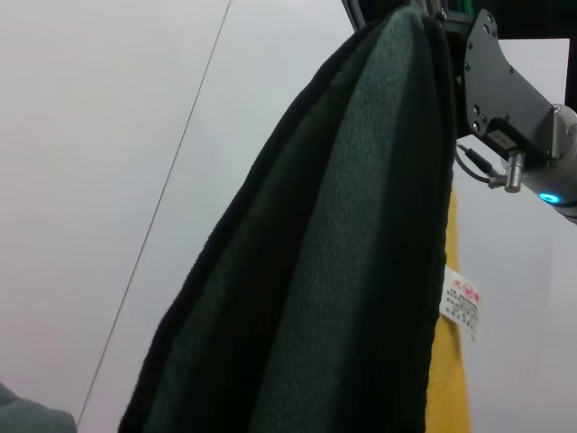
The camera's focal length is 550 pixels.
The camera sees the spot at (168,69) at a depth of 24.0 in.
The spot at (561,248) has a depth from the camera of 34.4 in.
For the spot at (257,83) versus the spot at (517,67), closer to the camera is the spot at (257,83).
Out of the spot at (553,82) and the spot at (255,35), closest to the camera is the spot at (255,35).
The spot at (127,193) is at a depth of 22.4 in.
A string stretched from the spot at (168,69) to the spot at (553,82) would measure 27.2 in.
